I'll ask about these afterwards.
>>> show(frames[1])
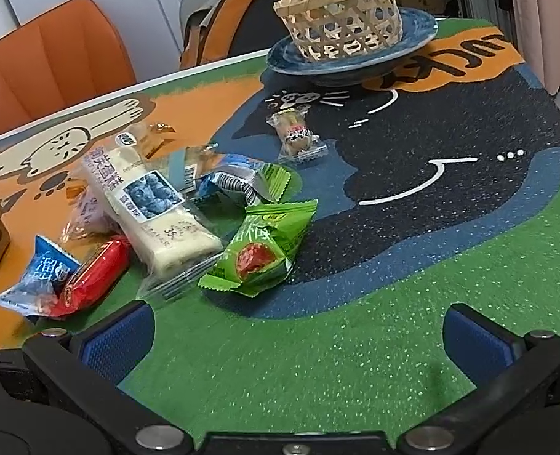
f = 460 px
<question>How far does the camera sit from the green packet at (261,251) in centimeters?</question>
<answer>The green packet at (261,251) is at a depth of 22.2cm.</answer>
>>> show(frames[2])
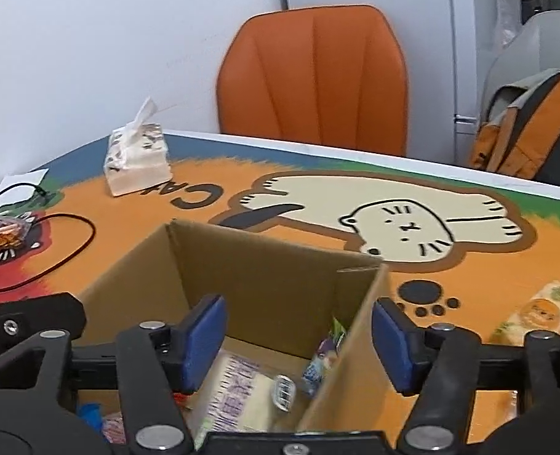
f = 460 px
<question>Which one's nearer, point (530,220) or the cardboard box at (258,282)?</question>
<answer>The nearer to the camera, of point (530,220) and the cardboard box at (258,282), is the cardboard box at (258,282).</answer>
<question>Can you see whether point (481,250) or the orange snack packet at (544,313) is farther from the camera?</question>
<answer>Seen from the camera, of point (481,250) and the orange snack packet at (544,313) the further one is point (481,250).</answer>
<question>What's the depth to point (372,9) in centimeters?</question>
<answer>Point (372,9) sits 103.2cm from the camera.</answer>
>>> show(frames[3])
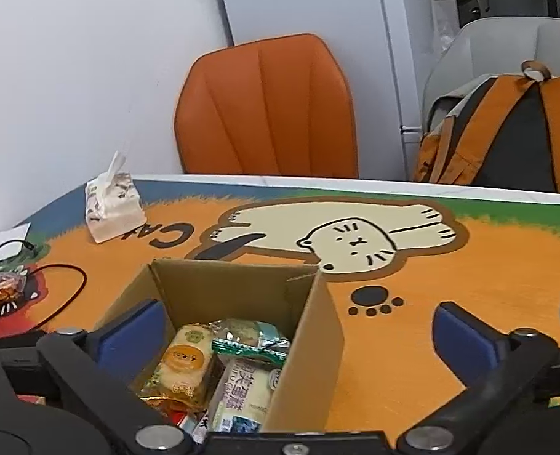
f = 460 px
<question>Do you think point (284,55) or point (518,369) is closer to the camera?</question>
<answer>Weighing point (284,55) against point (518,369) for camera distance, the nearer is point (518,369).</answer>
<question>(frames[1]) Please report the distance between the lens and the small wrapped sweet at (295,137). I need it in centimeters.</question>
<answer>From the lens, the small wrapped sweet at (295,137) is about 30.5cm away.</answer>
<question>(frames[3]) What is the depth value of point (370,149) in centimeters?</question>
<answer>Point (370,149) has a depth from the camera of 128.4cm.</answer>
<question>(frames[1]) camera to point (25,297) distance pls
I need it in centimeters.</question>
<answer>Point (25,297) is at a depth of 25.2cm.</answer>
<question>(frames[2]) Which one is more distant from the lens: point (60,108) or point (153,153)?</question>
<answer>Looking at point (60,108) and point (153,153), the one further back is point (60,108).</answer>
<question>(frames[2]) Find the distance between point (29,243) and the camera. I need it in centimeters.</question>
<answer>The estimated depth of point (29,243) from the camera is 53.2cm.</answer>
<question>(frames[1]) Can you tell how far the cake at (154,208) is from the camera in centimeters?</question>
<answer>The scene depth at the cake at (154,208) is 25.9cm.</answer>
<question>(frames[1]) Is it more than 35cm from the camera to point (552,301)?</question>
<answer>nope</answer>
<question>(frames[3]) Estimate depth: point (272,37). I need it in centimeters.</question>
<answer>Point (272,37) has a depth from the camera of 123.5cm.</answer>
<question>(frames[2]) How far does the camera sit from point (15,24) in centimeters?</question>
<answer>The distance from the camera to point (15,24) comes out to 69.0cm.</answer>
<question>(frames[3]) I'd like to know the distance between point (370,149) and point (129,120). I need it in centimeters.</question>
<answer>The straight-line distance between point (370,149) and point (129,120) is 66.6cm.</answer>
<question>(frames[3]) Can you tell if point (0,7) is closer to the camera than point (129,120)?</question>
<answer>yep</answer>
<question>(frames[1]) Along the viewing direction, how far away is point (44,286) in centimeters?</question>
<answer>The scene depth at point (44,286) is 25.6cm.</answer>
